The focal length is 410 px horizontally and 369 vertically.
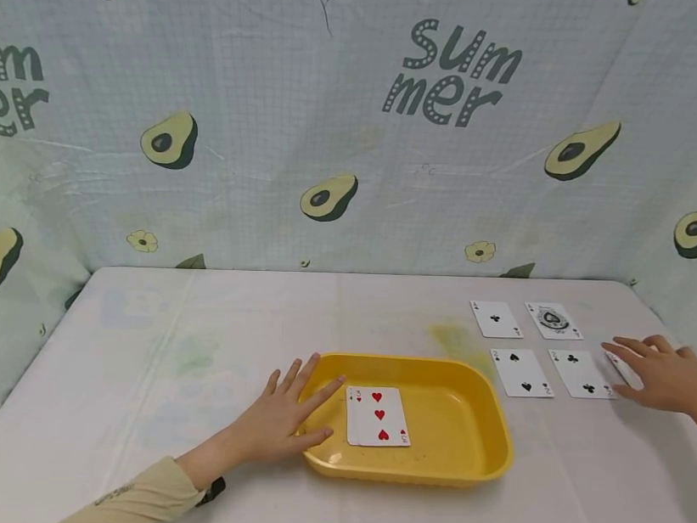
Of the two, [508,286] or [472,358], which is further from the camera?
[508,286]

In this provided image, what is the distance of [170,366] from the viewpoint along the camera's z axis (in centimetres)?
57.2

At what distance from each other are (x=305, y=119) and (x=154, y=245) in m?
0.376

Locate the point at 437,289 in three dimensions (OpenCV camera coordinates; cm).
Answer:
(15.9, 5.6, 76.5)

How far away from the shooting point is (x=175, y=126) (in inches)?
22.54

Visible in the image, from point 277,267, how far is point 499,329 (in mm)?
400

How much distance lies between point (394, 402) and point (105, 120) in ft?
1.973

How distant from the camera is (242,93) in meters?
0.549

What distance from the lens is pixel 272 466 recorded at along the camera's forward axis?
1.542 feet

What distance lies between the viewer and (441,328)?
0.682 meters

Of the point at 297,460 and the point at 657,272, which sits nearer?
the point at 297,460

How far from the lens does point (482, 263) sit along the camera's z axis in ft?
2.593

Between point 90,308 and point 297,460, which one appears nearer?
point 297,460

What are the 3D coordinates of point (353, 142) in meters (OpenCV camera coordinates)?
(0.006, -0.195, 0.610)

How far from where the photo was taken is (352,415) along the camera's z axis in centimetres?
54.0

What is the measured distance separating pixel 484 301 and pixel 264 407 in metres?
0.455

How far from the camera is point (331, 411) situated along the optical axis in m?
0.542

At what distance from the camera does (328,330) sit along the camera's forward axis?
0.664m

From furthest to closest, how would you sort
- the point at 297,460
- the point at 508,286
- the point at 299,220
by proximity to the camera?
the point at 508,286
the point at 299,220
the point at 297,460

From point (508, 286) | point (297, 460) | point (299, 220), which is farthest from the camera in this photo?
point (508, 286)

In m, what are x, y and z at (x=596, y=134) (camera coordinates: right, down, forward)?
(0.353, -0.203, 0.637)

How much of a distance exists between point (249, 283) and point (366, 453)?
0.382 m

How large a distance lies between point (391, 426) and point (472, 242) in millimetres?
388
